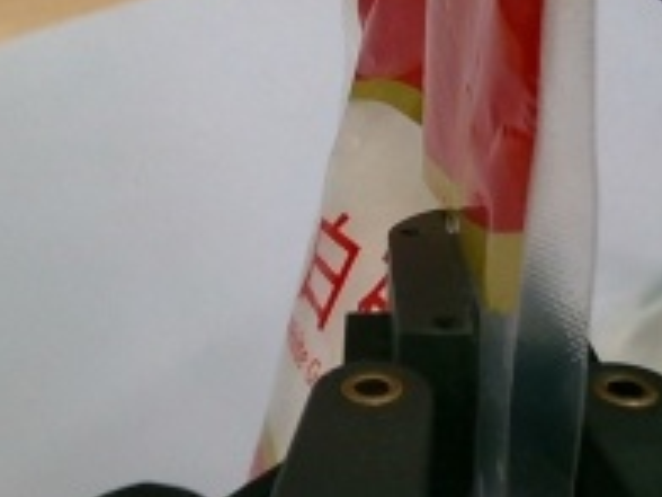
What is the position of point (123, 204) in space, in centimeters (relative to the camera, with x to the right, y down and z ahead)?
(-7.8, -1.7, 28.5)

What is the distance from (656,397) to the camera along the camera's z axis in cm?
7.2

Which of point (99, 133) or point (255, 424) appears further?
point (99, 133)

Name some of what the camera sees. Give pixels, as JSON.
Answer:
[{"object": "pouch", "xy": [474, 62]}]

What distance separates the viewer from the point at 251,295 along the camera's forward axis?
0.279 meters

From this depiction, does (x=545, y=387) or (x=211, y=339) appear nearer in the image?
(x=545, y=387)

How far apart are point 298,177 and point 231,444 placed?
0.403 feet

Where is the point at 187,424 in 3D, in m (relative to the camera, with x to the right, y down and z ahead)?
(-0.047, 0.058, 0.244)

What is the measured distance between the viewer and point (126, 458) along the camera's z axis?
0.764ft

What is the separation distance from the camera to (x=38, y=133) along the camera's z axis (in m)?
0.292

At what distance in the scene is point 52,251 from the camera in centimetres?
26.5

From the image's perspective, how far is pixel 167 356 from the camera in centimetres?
25.5

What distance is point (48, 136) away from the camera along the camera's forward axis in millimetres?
292

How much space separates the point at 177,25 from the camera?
349 mm

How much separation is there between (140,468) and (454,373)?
175 mm

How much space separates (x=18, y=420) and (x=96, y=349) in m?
0.032

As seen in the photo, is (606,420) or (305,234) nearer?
(606,420)

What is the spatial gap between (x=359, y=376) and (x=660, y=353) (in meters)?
0.213
